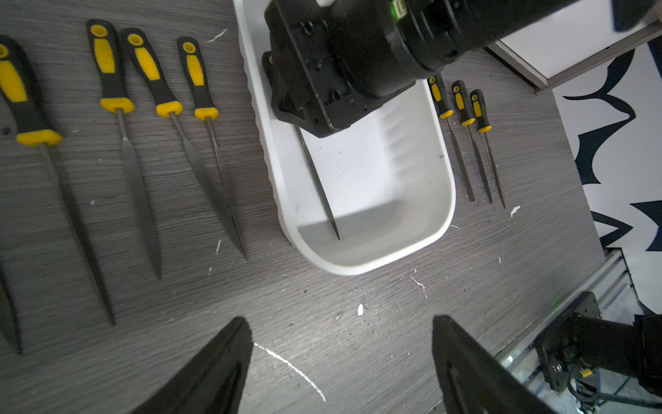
Input: Needed: the hand-frame displacement taking the fingertips to the white storage box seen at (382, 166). I need it in inches.
Output: 2.0 inches right, 0.1 inches up and 7.3 inches forward
Input: what move, relative to the hand itself, reaches the thin blade seen at (134, 177)
I need it in inches.
Output: 5.6 inches left, 1.1 inches up and 3.5 inches forward
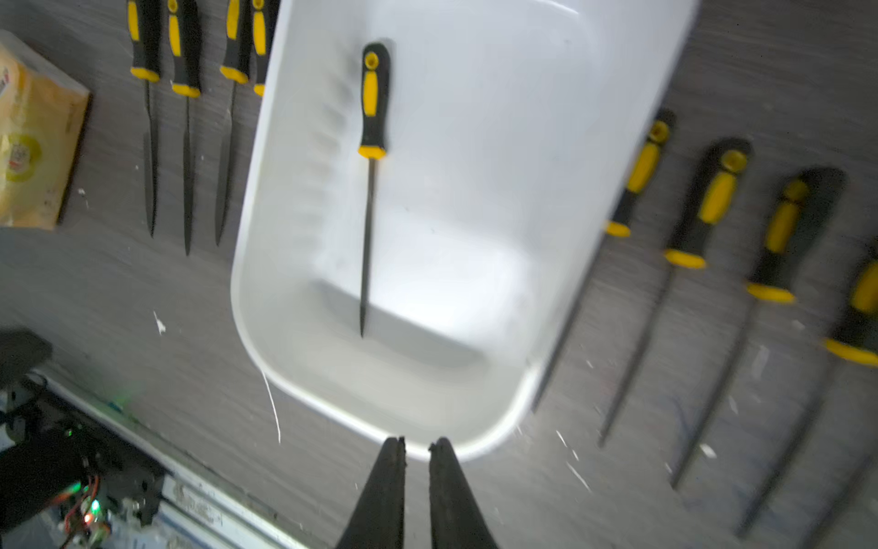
Input: Needed: the hand-frame displacement taking the fingertips to the white storage box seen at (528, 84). I need it in inches.
Output: 2.3 inches right, 4.0 inches up and 5.3 inches forward
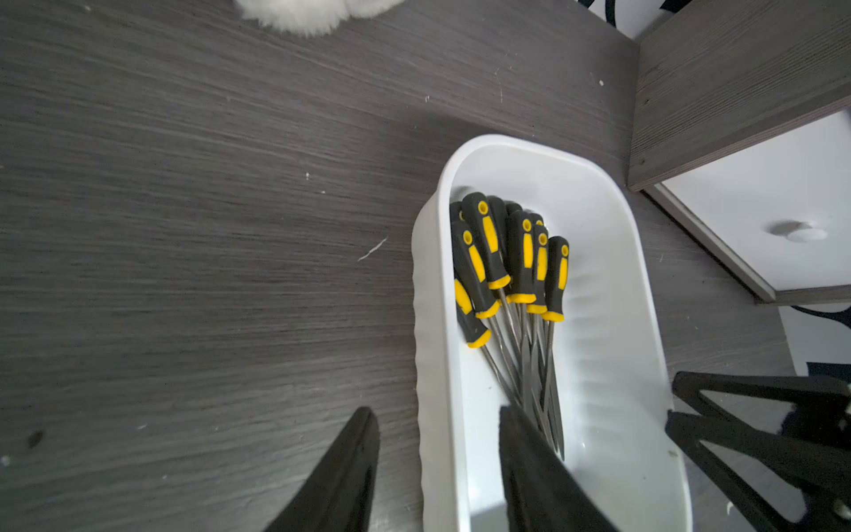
Input: Needed: the hand-frame displacement taking the fingertips to the shallow white plastic storage box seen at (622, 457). I need it in inches.
Output: 5.0 inches right, 4.6 inches down and 2.3 inches forward
